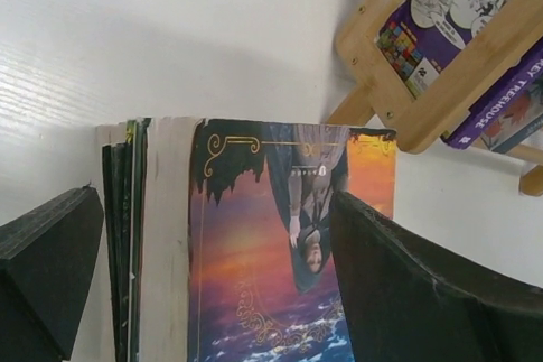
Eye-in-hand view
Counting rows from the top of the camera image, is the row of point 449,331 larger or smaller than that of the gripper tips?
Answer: The row number is larger for point 449,331.
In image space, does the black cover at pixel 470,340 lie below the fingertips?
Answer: Yes.
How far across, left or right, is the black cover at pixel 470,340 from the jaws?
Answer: Close to 3.5 cm to the right.
